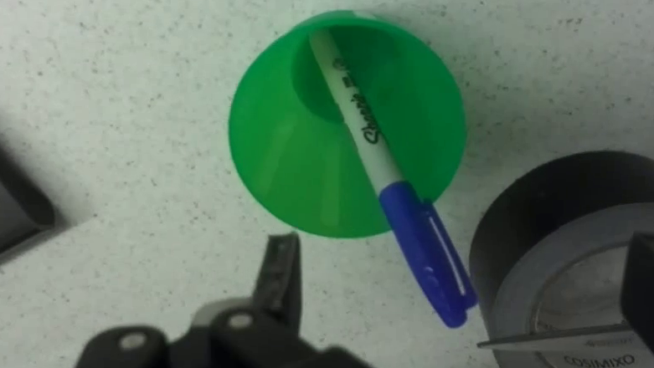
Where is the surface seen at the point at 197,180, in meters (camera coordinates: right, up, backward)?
(-0.063, 0.002, -0.299)

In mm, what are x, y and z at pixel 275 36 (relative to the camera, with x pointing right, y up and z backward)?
(-22, 64, -266)

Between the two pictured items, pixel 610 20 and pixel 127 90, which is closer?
pixel 610 20

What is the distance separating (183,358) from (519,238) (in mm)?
186

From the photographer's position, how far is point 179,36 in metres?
0.268

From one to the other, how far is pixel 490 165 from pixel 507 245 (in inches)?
1.67

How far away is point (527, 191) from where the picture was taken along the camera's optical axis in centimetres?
28.2

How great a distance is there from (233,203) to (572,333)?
168 millimetres

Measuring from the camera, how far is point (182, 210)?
0.306 meters

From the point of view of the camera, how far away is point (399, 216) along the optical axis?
0.202 metres

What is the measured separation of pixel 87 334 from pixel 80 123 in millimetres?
127

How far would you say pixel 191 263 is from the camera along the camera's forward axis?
12.63 inches

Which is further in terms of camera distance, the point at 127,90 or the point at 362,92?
the point at 127,90

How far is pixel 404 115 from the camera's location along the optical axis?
23.1cm

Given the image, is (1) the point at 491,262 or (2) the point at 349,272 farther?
(2) the point at 349,272

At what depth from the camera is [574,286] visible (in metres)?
0.316

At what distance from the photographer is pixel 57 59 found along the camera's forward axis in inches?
10.78
